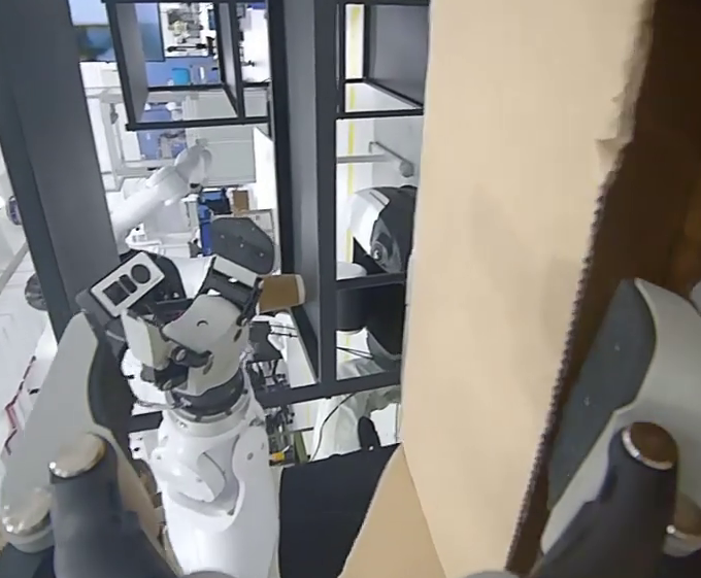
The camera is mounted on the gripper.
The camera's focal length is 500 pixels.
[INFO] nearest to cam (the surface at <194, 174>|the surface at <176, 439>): surface at <176, 439>
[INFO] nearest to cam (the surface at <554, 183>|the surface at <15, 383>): surface at <554, 183>
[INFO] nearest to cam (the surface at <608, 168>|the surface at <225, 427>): surface at <608, 168>
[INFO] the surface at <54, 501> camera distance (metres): 0.076
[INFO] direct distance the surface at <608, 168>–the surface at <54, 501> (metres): 0.106
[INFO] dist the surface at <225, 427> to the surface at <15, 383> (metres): 5.124
